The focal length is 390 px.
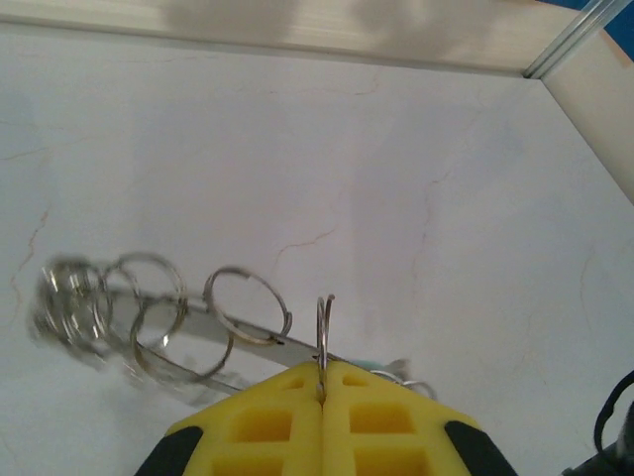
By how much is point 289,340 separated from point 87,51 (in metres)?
0.387

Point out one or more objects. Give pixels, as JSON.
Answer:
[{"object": "keyring", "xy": [324, 322]}]

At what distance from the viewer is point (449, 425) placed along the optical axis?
0.206 ft

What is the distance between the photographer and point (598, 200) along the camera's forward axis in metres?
0.677

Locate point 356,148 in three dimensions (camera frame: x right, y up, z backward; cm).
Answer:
(5.1, 11.7, -51.2)

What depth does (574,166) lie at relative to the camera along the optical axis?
2.307 ft

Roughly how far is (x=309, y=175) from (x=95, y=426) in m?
0.317

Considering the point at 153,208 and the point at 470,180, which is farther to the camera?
the point at 470,180

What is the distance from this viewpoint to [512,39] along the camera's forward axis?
0.746 meters

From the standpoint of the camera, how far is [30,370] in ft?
0.906

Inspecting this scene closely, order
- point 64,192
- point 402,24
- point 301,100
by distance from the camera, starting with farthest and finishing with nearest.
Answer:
point 402,24 → point 301,100 → point 64,192

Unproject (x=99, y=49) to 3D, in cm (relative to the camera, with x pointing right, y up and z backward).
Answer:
(-24.7, 21.3, -43.7)

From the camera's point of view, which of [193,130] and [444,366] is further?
[193,130]

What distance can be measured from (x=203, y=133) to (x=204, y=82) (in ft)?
0.266

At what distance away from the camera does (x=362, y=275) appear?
42.0 centimetres

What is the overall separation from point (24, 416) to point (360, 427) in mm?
295

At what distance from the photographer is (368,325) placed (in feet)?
1.288

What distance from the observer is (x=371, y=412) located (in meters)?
0.072
